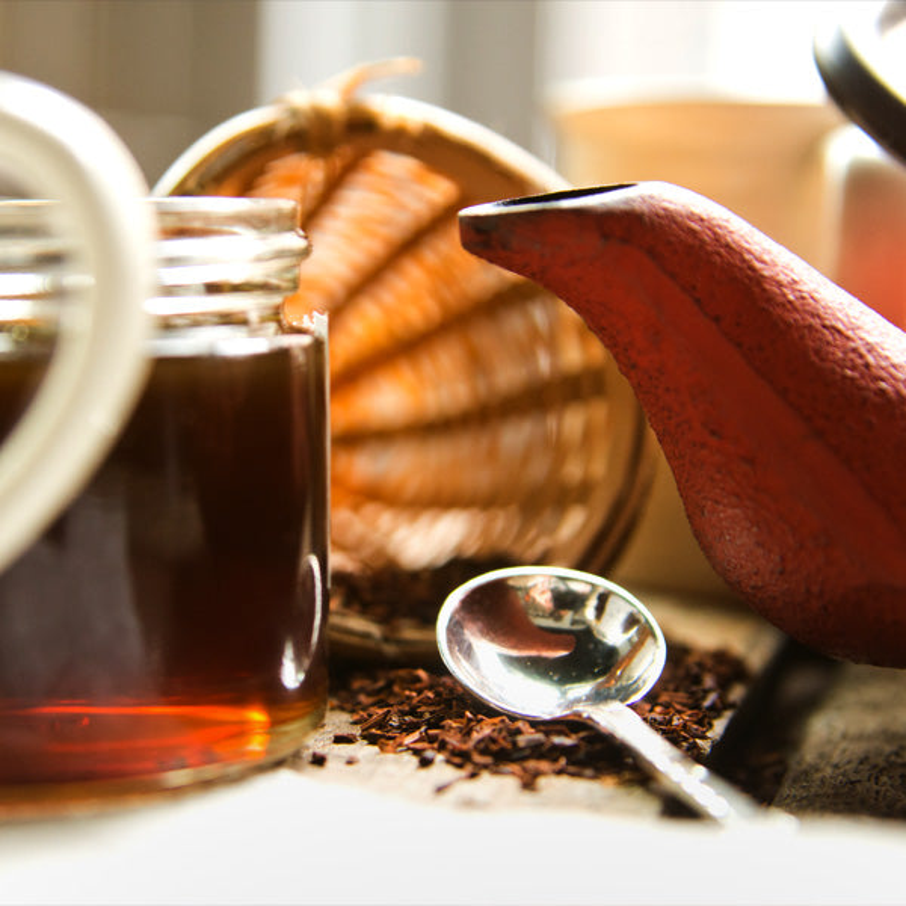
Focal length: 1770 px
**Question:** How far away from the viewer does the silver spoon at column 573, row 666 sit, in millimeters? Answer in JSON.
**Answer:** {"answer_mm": 299}

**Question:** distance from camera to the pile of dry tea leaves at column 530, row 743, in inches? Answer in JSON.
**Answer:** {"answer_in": 11.2}

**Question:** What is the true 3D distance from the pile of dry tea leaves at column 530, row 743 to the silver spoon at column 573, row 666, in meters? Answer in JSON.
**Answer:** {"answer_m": 0.020}

